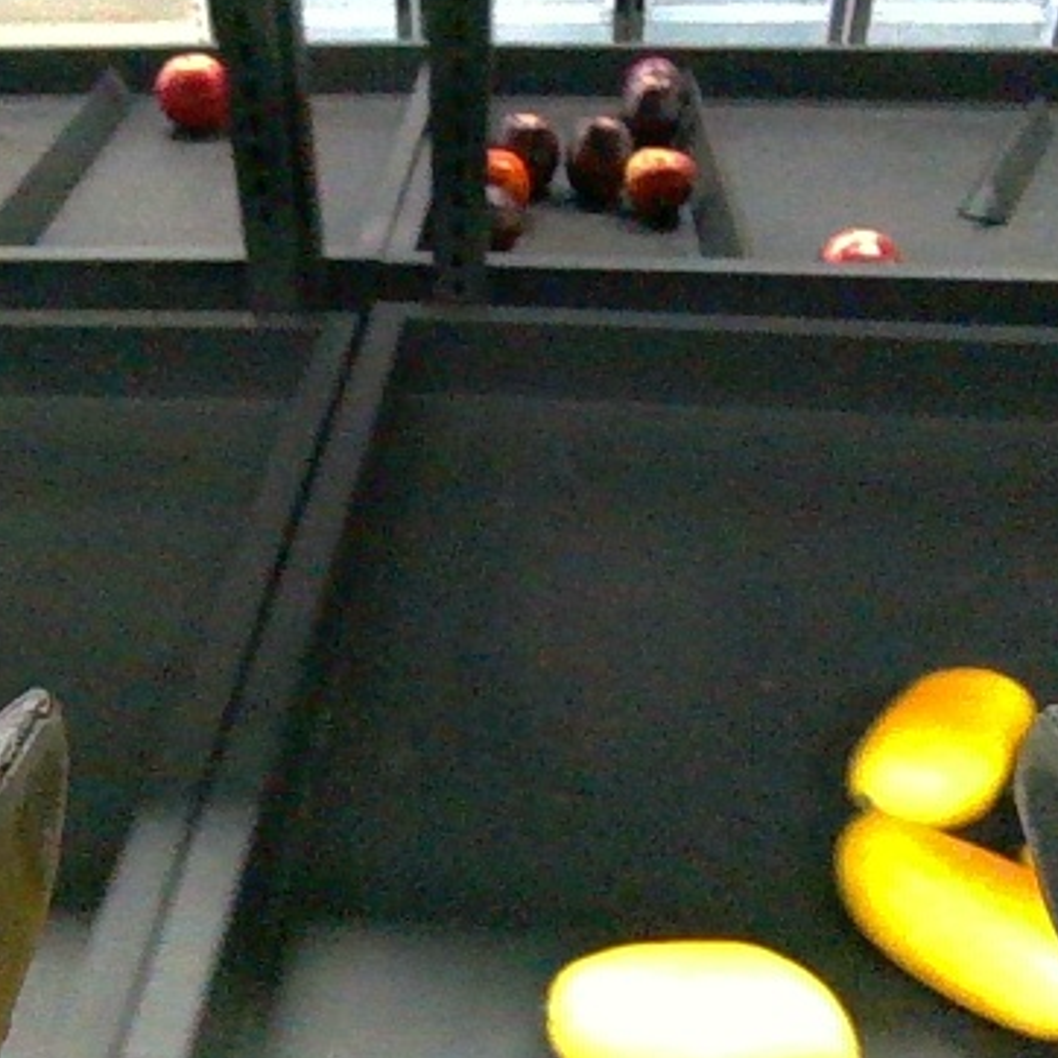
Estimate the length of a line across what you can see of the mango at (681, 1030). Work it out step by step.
Real span ~ 11.7 cm
Edges: (547, 1030), (851, 1030)
Apparent span = 851 - 547 = 304 px
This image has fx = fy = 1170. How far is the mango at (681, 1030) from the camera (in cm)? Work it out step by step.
Depth = focal length * real span / apparent span = 1170 * 11.7 / 304 = 45.0 cm
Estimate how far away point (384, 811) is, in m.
0.596
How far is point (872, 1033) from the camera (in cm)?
47.8
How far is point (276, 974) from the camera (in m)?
0.519
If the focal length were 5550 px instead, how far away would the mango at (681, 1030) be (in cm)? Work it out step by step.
Depth = focal length * real span / apparent span = 5550 * 11.7 / 304 = 213.6 cm
